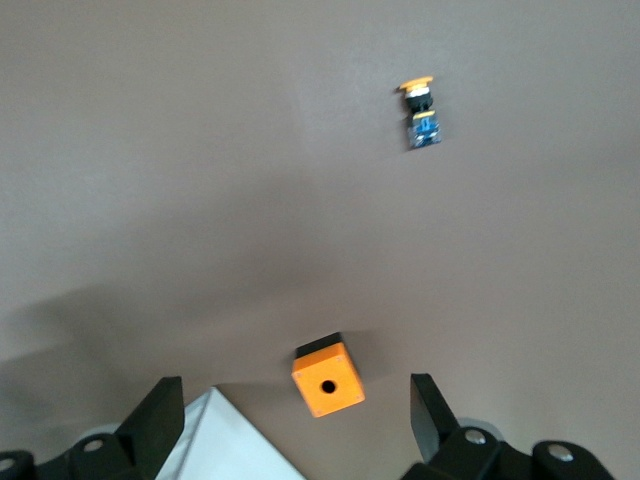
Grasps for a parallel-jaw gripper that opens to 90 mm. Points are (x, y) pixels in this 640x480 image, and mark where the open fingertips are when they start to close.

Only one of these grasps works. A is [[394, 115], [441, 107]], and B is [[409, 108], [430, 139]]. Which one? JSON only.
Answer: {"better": "A", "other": "too_narrow"}

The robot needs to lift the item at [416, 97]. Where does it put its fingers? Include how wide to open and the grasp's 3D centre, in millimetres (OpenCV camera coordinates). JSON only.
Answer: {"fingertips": [[398, 117], [437, 110]], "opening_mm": 48, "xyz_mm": [118, -157, 475]}

